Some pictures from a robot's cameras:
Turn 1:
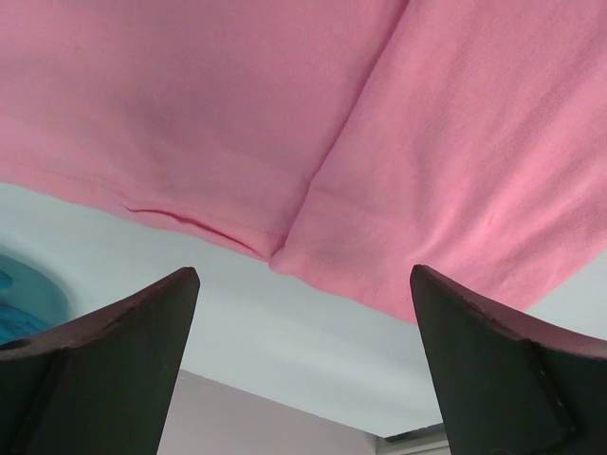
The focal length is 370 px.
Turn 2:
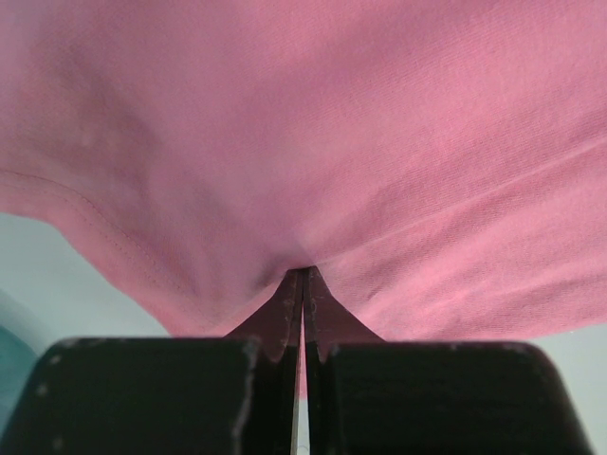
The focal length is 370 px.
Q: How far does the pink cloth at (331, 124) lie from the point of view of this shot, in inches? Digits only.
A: 4.2
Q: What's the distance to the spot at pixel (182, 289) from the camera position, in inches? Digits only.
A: 6.2
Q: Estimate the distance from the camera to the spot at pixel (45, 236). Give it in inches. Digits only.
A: 6.3
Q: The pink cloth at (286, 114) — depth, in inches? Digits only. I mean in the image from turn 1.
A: 5.7
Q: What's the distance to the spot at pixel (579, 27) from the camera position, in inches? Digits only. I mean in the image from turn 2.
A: 3.3
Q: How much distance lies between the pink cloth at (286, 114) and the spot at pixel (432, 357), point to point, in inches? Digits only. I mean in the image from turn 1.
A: 4.1
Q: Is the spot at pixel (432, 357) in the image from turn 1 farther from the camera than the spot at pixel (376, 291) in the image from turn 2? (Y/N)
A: N.
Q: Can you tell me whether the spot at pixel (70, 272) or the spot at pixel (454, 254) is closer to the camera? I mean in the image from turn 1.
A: spot at pixel (454, 254)
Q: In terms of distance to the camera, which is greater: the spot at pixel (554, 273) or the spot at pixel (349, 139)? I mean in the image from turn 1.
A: spot at pixel (554, 273)
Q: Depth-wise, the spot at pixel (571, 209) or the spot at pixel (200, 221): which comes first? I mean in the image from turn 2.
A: spot at pixel (571, 209)
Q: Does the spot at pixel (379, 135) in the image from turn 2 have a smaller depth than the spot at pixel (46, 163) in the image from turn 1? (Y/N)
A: Y.
